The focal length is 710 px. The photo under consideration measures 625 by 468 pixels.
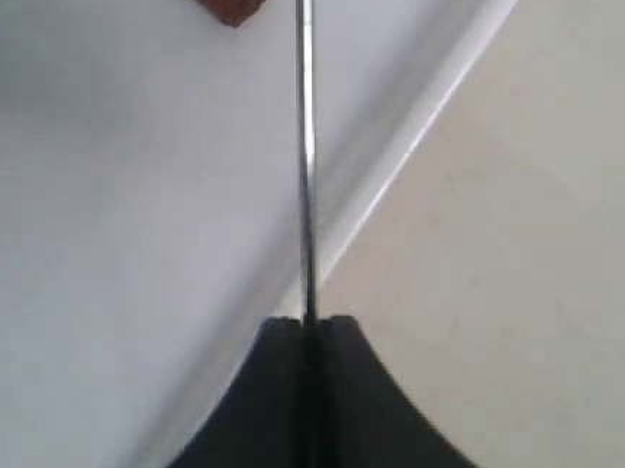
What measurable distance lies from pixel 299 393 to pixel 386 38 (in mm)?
117

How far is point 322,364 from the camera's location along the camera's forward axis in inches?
3.97

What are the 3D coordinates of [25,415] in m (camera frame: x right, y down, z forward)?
(-0.086, 0.054, 0.221)

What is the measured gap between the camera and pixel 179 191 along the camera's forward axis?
0.670 feet

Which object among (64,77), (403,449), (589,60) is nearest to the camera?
(403,449)

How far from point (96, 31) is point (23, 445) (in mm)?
127

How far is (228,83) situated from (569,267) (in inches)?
4.02

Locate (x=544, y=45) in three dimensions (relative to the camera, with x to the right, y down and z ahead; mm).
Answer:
(57, -47, 175)

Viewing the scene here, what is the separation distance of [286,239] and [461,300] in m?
0.048

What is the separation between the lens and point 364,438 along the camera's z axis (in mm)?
82

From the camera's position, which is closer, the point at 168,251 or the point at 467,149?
the point at 467,149

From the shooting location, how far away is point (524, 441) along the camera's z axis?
0.177 metres

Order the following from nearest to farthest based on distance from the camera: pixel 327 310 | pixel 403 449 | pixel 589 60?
pixel 403 449
pixel 589 60
pixel 327 310

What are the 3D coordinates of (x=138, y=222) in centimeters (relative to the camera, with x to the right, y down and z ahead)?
(-5.1, -0.3, 20.8)

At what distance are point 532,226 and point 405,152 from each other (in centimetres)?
3.6

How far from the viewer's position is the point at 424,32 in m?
0.183

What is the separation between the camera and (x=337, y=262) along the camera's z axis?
0.184 meters

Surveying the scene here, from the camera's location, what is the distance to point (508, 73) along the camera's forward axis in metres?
0.178

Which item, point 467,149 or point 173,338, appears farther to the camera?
point 173,338

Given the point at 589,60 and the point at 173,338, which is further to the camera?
the point at 173,338

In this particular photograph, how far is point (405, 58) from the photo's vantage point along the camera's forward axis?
184 mm

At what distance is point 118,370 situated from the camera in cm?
21.0

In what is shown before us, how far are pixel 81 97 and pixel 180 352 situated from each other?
0.082m
